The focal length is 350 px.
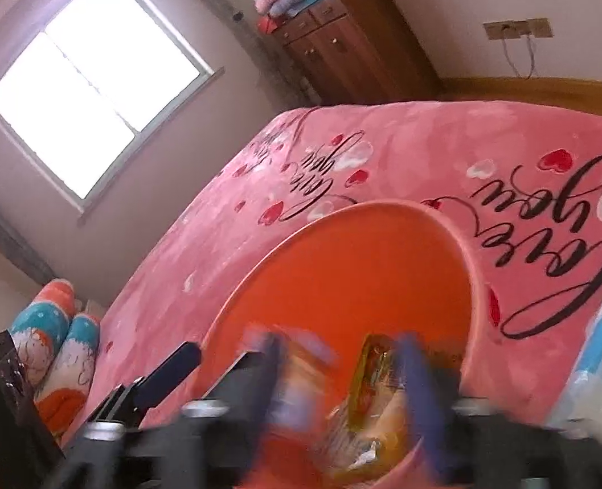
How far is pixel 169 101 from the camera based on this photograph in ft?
7.80

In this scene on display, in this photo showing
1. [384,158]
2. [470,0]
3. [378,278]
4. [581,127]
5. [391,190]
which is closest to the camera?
[378,278]

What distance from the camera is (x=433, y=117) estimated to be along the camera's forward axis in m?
0.69

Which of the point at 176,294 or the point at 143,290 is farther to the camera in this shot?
the point at 143,290

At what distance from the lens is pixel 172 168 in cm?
245.0

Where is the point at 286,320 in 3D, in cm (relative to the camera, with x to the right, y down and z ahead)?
(-1.3, 6.4, 29.2)

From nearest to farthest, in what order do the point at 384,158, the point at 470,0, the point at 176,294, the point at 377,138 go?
the point at 384,158
the point at 377,138
the point at 176,294
the point at 470,0

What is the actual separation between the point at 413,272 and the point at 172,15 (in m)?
2.71

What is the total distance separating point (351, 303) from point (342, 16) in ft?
5.69

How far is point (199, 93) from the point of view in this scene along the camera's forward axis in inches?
92.72

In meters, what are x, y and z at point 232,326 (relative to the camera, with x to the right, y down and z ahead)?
(-0.056, 0.065, 0.275)

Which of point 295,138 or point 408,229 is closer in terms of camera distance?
point 408,229

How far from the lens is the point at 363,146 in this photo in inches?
31.81

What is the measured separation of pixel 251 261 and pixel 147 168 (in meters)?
1.97

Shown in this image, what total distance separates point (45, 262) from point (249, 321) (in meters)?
2.77

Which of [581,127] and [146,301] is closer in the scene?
[581,127]

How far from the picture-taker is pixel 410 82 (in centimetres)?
173.3

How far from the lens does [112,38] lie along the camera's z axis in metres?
2.02

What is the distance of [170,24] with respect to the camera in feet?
6.84

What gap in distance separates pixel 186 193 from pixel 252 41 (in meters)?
1.24

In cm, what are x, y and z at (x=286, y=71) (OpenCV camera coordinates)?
(-13.8, -130.4, 242.8)

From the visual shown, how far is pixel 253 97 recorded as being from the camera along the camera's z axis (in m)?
2.50

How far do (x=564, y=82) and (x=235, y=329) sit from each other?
64.83 inches
